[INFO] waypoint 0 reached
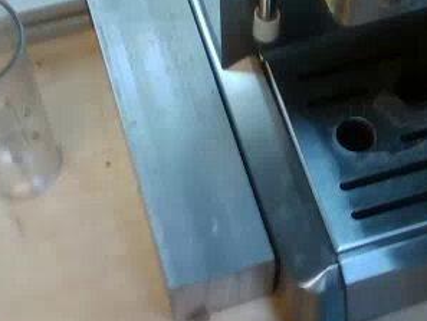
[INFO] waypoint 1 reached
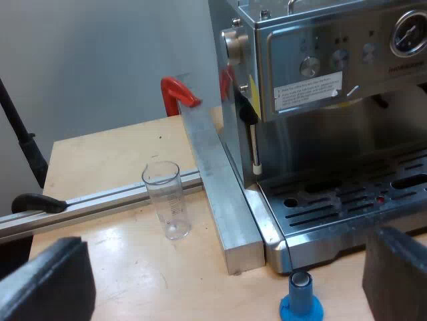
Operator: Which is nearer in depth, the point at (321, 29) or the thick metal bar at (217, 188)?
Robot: the point at (321, 29)
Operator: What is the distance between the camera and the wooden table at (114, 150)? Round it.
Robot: 82cm
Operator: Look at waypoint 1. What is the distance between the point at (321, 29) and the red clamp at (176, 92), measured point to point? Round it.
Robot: 52cm
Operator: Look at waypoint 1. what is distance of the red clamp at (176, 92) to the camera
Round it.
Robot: 85cm
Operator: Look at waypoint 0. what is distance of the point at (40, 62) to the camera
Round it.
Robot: 51cm
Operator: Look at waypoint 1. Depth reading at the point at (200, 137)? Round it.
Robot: 73cm
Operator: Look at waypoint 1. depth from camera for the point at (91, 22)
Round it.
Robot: 119cm
